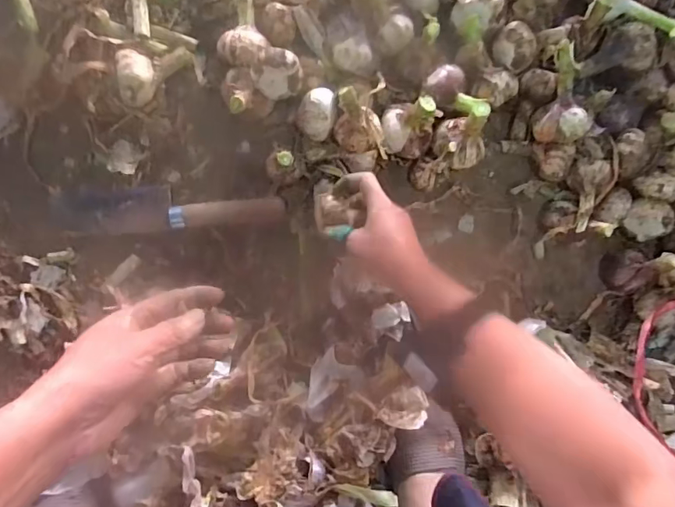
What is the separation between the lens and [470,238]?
1.788ft

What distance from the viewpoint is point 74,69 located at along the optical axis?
45.4 cm

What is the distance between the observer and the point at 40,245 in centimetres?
48.3

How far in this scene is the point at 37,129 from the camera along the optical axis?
476 mm

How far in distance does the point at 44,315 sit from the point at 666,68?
2.459ft

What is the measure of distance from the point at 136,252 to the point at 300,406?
0.245 meters

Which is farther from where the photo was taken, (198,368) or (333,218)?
(333,218)

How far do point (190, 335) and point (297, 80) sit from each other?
11.31 inches

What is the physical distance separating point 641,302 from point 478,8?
40.9cm

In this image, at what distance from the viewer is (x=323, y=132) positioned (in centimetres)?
48.6

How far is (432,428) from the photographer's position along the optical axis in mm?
493

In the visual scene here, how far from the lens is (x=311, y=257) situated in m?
0.519

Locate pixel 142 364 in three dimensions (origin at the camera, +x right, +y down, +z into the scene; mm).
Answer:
(-124, 70, 286)

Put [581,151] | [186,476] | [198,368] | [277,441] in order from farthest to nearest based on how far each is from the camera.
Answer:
[581,151] > [277,441] > [186,476] > [198,368]

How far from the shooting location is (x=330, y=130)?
19.62 inches

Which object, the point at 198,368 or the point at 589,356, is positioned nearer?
the point at 198,368

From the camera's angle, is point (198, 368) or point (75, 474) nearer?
point (198, 368)

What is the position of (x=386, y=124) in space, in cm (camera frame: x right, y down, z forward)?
(5.5, -14.4, 50.5)

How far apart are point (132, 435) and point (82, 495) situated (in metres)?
0.069

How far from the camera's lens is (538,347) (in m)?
0.312

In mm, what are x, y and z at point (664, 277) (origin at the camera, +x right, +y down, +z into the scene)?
(388, 28, 535)

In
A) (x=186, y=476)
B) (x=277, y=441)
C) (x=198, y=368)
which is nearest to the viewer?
(x=198, y=368)

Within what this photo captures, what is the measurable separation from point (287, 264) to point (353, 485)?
0.808ft
